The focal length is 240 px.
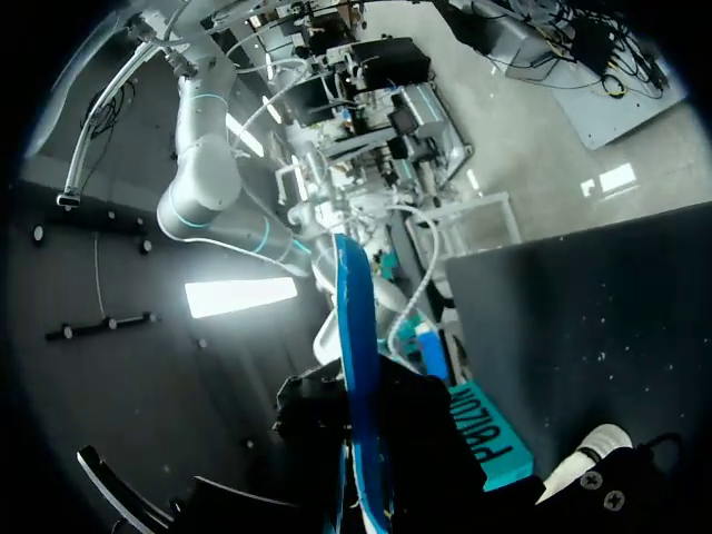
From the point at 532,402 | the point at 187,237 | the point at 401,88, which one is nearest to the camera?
the point at 532,402

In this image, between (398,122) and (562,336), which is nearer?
(562,336)

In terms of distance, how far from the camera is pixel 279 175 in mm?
2013

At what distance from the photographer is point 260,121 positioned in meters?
5.038

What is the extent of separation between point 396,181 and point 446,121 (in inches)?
72.08

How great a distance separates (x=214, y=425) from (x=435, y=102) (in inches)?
161.13

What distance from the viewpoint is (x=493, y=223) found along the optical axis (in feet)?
5.067

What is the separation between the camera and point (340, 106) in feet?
5.995

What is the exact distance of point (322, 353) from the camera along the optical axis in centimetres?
37.1

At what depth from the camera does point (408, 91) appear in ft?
4.802

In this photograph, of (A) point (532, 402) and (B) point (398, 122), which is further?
(B) point (398, 122)

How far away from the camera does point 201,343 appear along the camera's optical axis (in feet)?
7.672

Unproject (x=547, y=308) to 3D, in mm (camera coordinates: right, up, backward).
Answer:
(214, -39, -214)

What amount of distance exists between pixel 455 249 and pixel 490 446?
2341 mm

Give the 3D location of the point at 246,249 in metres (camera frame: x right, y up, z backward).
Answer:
(-0.267, 0.058, -0.474)

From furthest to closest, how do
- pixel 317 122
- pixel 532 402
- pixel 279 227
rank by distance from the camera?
pixel 317 122 → pixel 279 227 → pixel 532 402

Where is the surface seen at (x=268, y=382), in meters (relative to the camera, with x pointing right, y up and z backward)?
(-1.723, -1.881, -3.589)

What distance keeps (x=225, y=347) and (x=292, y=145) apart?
6.022 m

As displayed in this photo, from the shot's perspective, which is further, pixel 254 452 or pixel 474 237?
pixel 254 452

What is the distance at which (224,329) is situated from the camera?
2.874 meters

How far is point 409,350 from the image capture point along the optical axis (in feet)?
6.552

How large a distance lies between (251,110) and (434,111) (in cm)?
574.7

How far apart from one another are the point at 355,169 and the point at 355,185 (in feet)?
0.942
